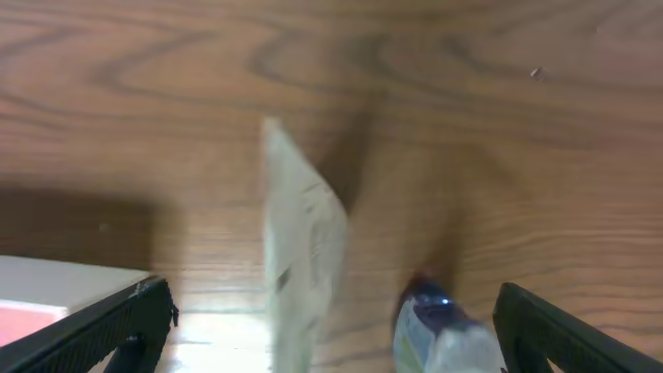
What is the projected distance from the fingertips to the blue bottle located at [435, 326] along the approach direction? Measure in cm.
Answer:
Roughly 7.5 cm ahead of the tips.
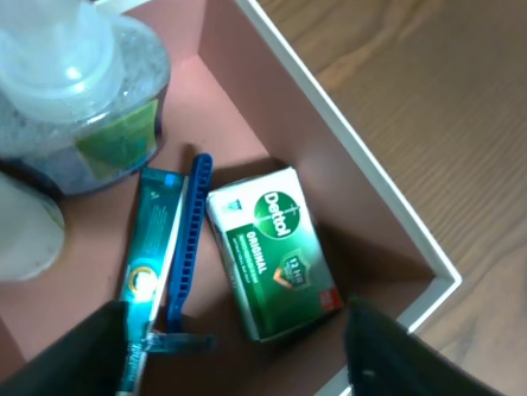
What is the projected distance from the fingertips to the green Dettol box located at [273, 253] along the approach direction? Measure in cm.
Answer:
Roughly 10.6 cm ahead of the tips.
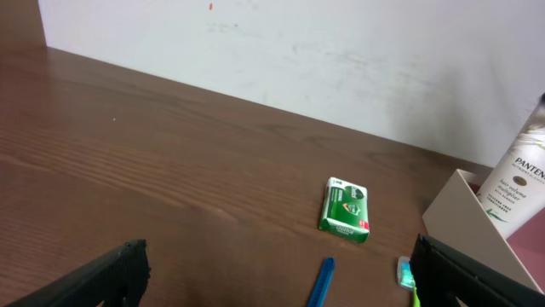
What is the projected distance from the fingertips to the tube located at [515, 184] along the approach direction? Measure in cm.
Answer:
Roughly 17.8 cm ahead of the tips.
